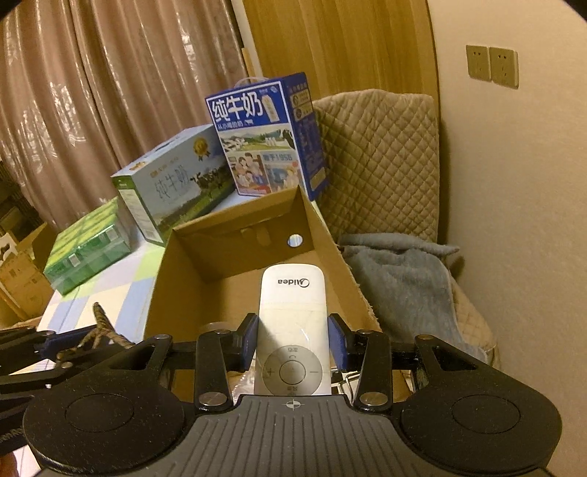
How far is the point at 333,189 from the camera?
699 mm

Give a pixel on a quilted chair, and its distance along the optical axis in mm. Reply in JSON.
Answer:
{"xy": [382, 161], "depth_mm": 678}

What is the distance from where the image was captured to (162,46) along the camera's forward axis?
0.998 meters

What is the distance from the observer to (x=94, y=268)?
0.586 meters

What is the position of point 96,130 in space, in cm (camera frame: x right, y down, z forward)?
(-114.3, -72.0, 117.2)

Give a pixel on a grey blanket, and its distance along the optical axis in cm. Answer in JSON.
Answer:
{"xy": [400, 290], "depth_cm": 65.2}

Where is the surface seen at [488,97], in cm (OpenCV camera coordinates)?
(46.9, -37.8, 45.4)

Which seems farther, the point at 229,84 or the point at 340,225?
the point at 229,84

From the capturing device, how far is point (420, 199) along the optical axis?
2.421 ft

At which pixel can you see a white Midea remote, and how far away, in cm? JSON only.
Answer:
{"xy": [292, 312], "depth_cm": 14.6}

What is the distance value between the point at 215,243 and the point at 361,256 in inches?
16.69

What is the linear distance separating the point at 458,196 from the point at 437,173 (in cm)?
12.3

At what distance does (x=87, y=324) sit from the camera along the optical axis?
463 mm

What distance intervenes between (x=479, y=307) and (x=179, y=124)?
5.257 ft

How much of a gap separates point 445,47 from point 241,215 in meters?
0.714

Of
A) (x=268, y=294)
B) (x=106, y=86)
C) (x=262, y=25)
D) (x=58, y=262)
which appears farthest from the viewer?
(x=106, y=86)

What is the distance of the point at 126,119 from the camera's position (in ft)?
3.883

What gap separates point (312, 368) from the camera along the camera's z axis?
4.98 inches

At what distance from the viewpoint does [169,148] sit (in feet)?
1.796

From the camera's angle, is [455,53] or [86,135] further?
[86,135]
